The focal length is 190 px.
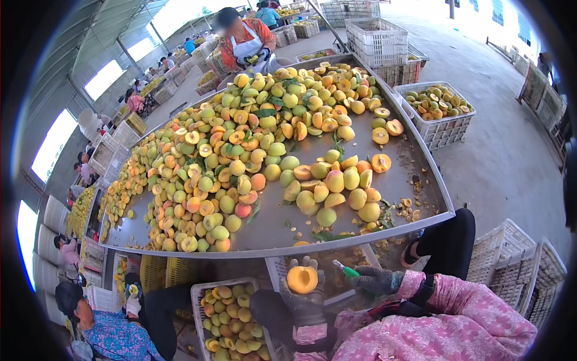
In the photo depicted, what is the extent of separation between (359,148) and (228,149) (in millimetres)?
477

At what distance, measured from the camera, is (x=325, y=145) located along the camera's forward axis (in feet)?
2.336

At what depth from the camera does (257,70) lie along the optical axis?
1.213 meters

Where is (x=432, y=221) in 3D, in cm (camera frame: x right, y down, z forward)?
(36.8, 9.5, 39.9)

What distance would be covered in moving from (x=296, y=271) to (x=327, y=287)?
0.876 ft

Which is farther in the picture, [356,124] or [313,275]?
[356,124]

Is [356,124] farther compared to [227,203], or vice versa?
[356,124]

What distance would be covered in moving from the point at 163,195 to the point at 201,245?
358mm

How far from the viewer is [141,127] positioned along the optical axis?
2609 mm

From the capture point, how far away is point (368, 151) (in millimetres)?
616

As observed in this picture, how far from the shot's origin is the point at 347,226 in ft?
1.667

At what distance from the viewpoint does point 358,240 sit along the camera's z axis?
427 millimetres

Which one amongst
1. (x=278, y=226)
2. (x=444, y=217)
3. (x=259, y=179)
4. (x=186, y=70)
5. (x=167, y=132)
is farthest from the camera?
(x=186, y=70)

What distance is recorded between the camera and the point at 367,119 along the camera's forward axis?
697mm

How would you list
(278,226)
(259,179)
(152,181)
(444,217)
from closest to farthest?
(444,217) < (278,226) < (259,179) < (152,181)

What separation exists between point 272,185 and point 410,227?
46.4 centimetres

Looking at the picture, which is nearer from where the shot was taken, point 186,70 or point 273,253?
point 273,253

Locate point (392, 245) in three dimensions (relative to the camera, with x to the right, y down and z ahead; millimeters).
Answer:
(461, 284, 779)

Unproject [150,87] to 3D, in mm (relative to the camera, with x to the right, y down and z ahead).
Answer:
(-3341, -2260, 2763)

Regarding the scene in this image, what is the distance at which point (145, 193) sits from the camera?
904 millimetres

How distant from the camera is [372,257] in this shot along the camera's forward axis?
53.0cm

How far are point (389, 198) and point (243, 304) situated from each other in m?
0.637

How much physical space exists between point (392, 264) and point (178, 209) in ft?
3.141
